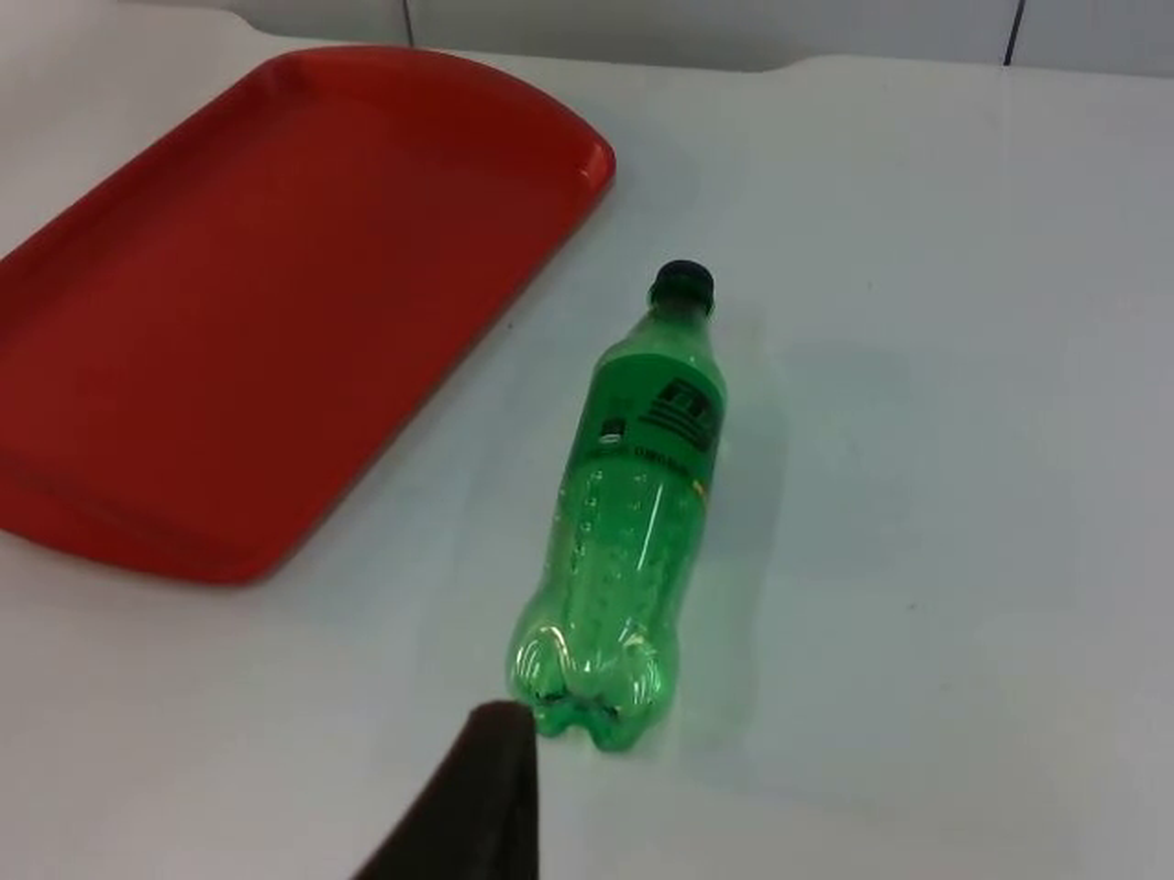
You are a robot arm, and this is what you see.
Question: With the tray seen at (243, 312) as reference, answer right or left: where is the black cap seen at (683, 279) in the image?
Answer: right

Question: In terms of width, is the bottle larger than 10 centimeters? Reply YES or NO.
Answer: NO

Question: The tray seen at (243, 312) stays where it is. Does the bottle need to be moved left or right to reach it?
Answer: left

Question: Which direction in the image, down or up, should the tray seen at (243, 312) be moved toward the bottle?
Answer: down

